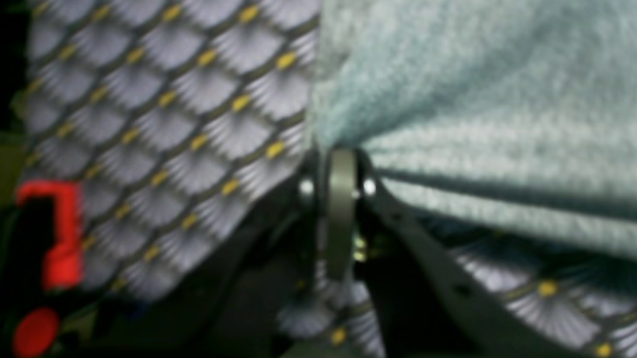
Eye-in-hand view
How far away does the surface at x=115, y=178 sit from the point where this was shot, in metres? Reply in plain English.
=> The z-distance from the camera to the surface at x=115, y=178 is 0.170 metres.
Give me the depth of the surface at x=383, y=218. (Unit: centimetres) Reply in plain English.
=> The camera sees the surface at x=383, y=218 at a depth of 8.5 centimetres.
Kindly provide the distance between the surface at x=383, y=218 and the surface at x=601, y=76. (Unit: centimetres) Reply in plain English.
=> The direct distance between the surface at x=383, y=218 and the surface at x=601, y=76 works out to 10.1 centimetres.
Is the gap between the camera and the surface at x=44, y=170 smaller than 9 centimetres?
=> no
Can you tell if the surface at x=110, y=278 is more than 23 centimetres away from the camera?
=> no
